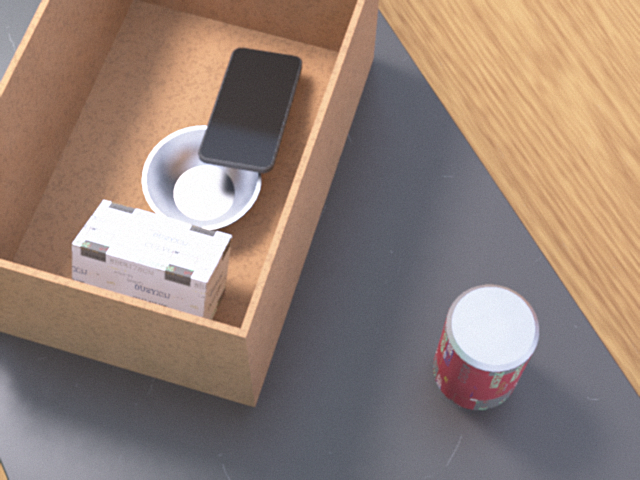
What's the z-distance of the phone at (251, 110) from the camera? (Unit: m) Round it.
1.06 metres

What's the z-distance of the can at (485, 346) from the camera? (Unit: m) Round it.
0.89 metres

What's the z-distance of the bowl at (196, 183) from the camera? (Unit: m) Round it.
1.07 metres

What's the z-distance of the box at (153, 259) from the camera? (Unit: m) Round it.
0.95 metres

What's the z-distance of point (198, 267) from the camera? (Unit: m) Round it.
0.95 metres

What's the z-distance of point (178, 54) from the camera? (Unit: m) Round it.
1.14 metres

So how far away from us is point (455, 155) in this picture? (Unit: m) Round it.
1.09 metres

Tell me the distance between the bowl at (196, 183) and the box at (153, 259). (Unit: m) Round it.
0.14 metres

